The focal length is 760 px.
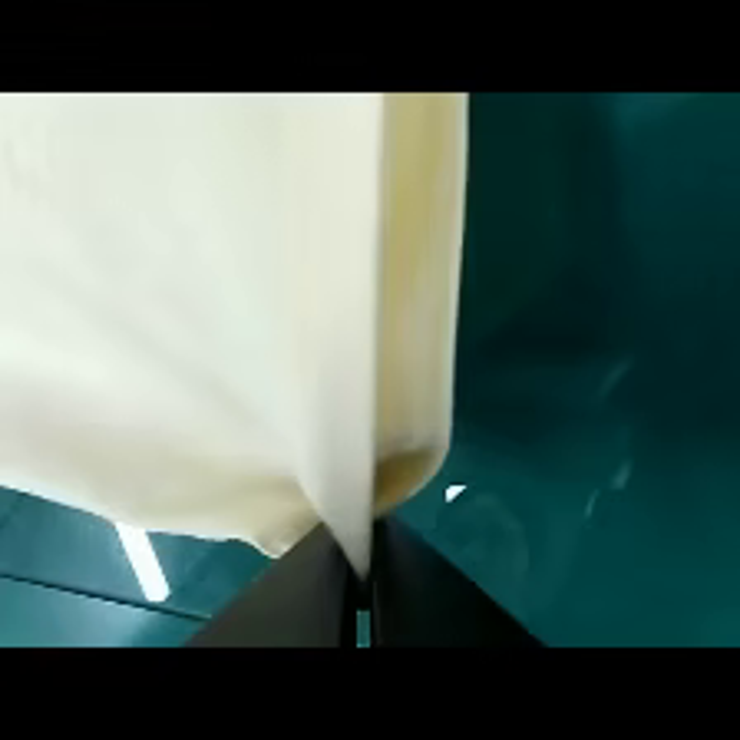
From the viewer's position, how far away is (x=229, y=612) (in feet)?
0.371

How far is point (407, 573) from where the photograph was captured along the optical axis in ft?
0.425

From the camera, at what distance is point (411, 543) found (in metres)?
0.140
